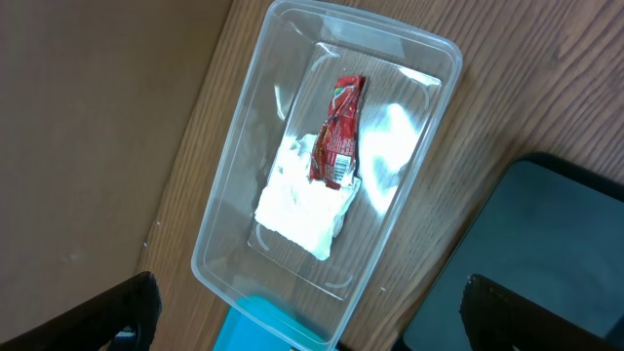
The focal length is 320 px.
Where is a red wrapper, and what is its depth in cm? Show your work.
Location: (332, 167)
Edges: (330, 187), (345, 77)
Size in pixels = √((345 - 330)² + (187 - 77)²) = 111 px
Real size ≈ 12.9 cm
Depth = focal length × real size / size in pixels = 320 × 12.9 / 111 = 37.2 cm
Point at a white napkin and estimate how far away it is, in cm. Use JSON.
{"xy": [302, 208], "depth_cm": 38.9}
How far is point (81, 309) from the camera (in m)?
0.069
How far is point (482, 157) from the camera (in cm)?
33.1
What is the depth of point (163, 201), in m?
0.511
